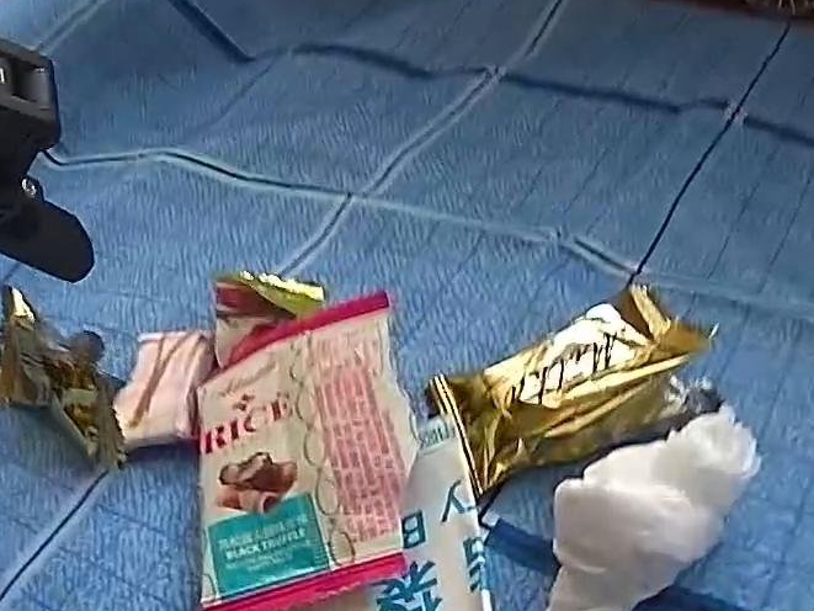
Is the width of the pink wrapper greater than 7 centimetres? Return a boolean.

false

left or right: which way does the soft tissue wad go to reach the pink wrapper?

left

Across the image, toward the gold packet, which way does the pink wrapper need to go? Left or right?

right

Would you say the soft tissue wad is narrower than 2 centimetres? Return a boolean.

false

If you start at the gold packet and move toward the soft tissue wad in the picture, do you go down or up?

down

